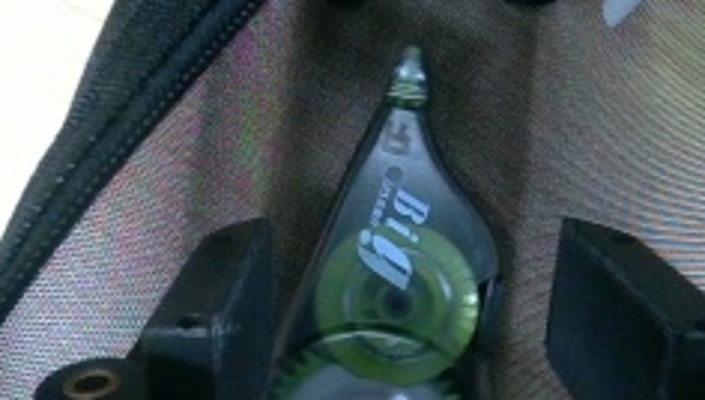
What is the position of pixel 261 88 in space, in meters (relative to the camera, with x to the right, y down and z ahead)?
(-0.020, -0.024, 0.142)

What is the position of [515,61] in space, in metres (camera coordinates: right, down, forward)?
(0.036, -0.030, 0.144)

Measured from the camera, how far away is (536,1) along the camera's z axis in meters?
0.15

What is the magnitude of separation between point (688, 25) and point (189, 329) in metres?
0.13

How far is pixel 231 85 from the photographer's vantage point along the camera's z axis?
0.465 feet

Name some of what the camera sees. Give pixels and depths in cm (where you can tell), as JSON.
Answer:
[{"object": "open black pouch", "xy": [673, 138], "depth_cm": 14.3}, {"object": "correction tape", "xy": [374, 377]}]

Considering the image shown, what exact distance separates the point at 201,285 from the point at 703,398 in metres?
0.06

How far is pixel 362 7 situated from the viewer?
145 millimetres

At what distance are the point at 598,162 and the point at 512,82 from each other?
2.6 cm

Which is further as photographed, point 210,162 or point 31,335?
point 210,162

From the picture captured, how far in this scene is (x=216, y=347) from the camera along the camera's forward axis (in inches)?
2.70

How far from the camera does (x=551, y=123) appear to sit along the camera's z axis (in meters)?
0.14

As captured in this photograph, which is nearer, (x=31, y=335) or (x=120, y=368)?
(x=120, y=368)

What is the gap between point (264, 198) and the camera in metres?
0.14

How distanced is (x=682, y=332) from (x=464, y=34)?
93mm

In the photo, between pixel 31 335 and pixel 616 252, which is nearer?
pixel 616 252

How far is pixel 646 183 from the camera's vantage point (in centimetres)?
14.1

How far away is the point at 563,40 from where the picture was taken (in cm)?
14.5
